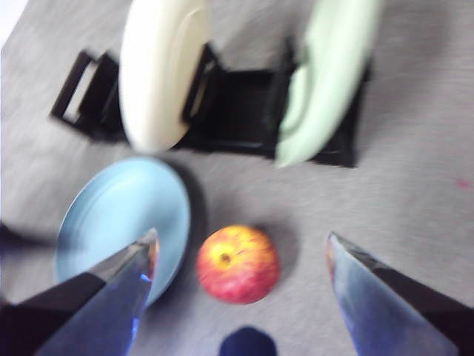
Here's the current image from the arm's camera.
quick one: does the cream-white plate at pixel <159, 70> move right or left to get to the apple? right
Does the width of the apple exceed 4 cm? yep
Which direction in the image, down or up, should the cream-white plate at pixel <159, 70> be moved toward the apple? down
